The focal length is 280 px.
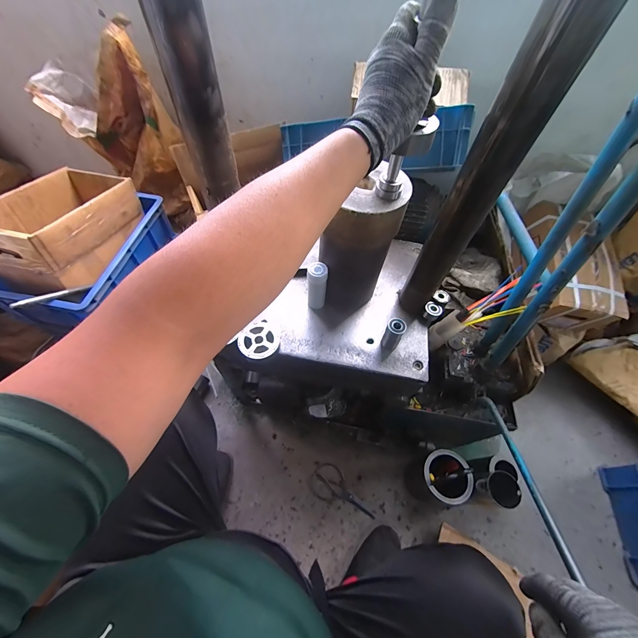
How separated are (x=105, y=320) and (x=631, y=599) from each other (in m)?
1.33

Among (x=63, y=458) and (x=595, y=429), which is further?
(x=595, y=429)

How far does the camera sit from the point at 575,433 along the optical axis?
97.2cm

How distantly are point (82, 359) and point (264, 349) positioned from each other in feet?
1.20

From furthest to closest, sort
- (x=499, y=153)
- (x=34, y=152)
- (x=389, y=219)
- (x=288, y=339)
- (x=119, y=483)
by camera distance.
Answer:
(x=34, y=152)
(x=288, y=339)
(x=389, y=219)
(x=499, y=153)
(x=119, y=483)

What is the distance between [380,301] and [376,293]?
23mm

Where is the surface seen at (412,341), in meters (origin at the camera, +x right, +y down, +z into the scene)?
(0.196, 0.047, 0.589)

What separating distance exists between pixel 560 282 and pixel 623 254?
0.82m

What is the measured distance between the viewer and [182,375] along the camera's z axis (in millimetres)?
214

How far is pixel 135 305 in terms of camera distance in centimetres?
18.7

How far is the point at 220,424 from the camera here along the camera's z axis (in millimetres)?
926

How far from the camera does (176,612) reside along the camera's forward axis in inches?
9.58

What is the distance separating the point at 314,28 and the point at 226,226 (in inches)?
34.60

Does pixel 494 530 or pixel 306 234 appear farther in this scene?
pixel 494 530

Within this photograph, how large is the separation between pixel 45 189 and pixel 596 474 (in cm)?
181.1

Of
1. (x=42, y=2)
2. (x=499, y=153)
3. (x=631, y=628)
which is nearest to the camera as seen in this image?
(x=631, y=628)

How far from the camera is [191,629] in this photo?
9.47 inches

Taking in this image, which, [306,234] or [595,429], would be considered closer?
[306,234]

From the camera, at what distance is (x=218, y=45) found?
31.92 inches

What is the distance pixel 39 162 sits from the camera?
44.66 inches

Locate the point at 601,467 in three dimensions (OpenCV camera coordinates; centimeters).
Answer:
(90.8, 47.6, 90.5)

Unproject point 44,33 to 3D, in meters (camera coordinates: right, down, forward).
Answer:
(-0.810, -0.843, 0.832)

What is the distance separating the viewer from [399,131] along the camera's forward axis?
28.7 centimetres
